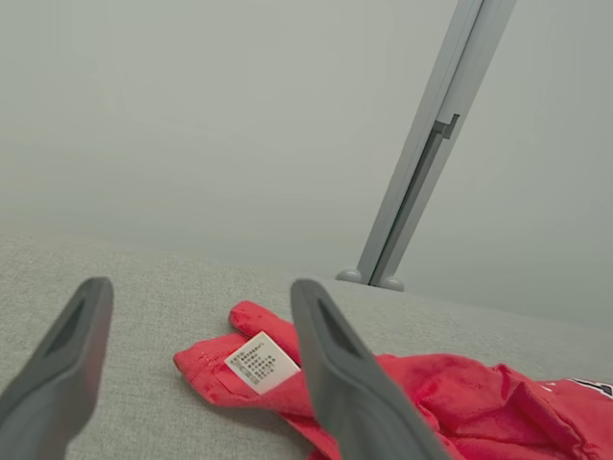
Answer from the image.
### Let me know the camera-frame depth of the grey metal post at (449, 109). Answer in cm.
70.3 centimetres.

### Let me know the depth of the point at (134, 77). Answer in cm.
62.1 centimetres.

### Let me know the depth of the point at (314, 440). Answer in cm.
23.2 centimetres.

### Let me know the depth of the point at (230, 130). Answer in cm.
66.8 centimetres.

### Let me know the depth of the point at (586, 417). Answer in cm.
27.7 centimetres.

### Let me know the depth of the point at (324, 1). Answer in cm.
62.0 centimetres.

